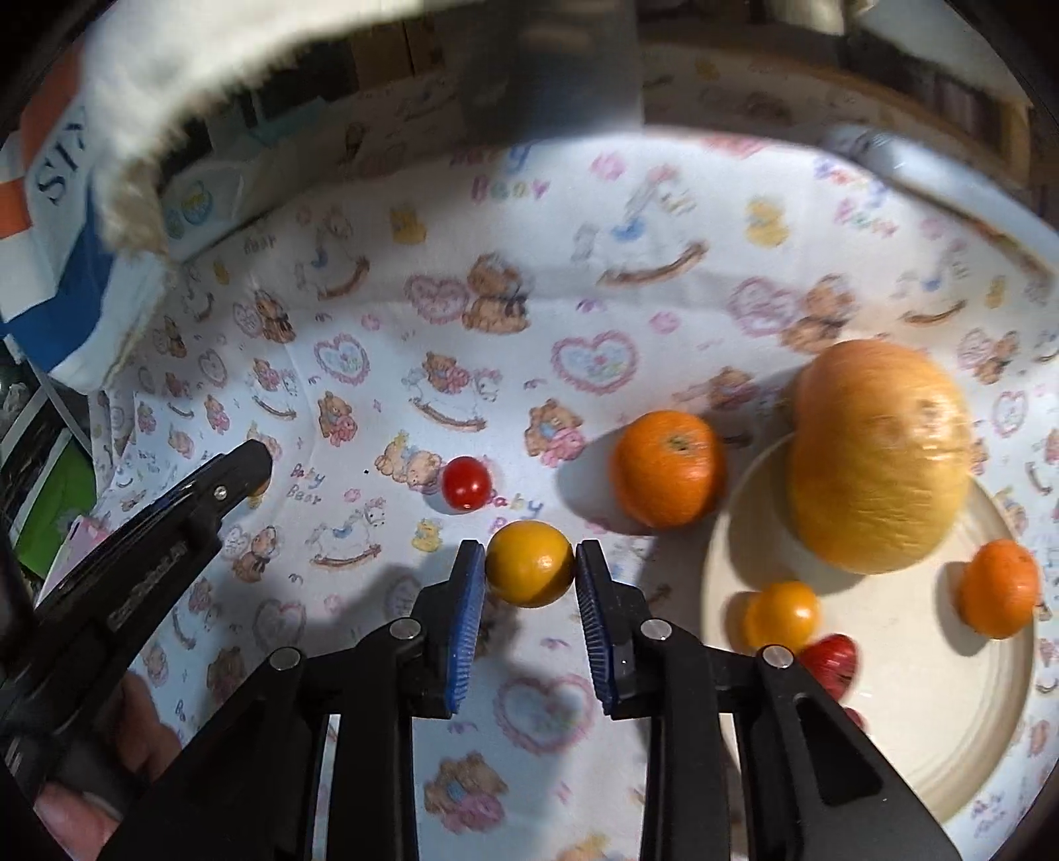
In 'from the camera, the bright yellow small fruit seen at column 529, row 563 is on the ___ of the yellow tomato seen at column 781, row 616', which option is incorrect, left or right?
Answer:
right
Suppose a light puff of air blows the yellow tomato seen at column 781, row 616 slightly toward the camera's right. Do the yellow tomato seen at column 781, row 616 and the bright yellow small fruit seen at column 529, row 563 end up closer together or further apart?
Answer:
further apart
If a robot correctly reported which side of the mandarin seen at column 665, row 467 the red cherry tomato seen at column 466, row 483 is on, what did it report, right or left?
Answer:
left
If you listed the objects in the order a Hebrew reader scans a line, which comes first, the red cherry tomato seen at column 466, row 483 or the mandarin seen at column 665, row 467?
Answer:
the mandarin
